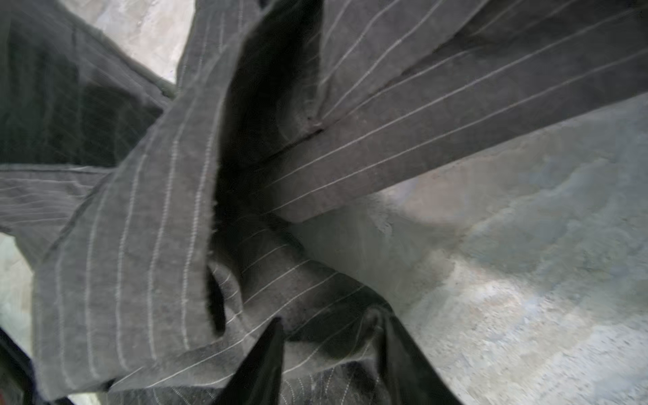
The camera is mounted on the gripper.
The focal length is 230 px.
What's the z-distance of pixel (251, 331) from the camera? 109 mm
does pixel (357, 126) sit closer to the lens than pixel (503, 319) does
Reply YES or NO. YES
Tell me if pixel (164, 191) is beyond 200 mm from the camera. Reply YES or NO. NO
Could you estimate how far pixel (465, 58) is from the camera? 76 mm
